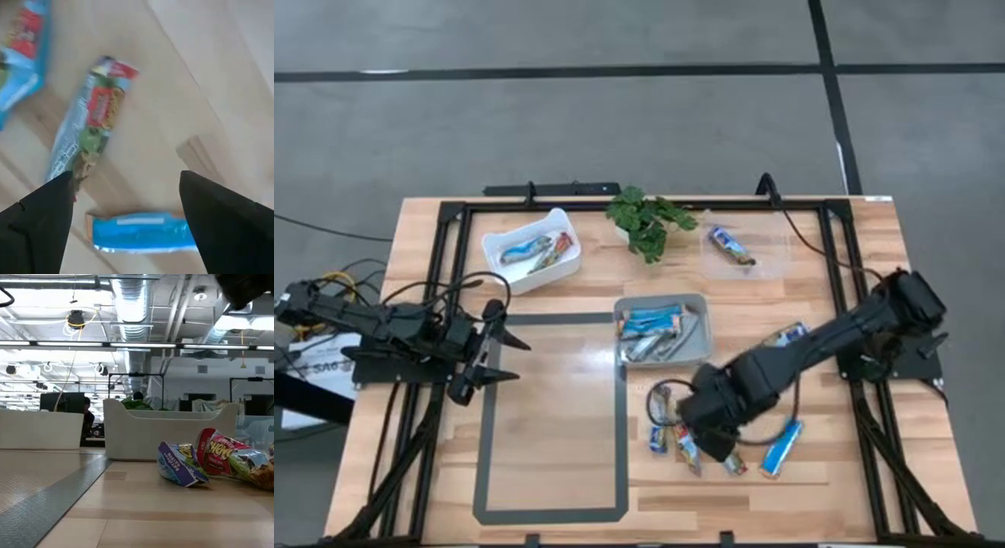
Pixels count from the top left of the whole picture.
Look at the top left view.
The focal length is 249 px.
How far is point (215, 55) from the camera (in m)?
0.184
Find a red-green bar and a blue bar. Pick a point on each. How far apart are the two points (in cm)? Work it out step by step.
Red-green bar: at (88, 122), depth ≈ 18.5 cm
Blue bar: at (141, 232), depth ≈ 22.8 cm
Offset in the image plane ≈ 10.9 cm
Depth offset = 22.8 − 18.5 = 4.3 cm
Total distance = √(offset in the image plane² + depth offset²) = √(10.9² + 4.3²) = 11.7 cm
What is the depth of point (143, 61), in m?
0.187
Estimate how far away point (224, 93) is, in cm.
19.4
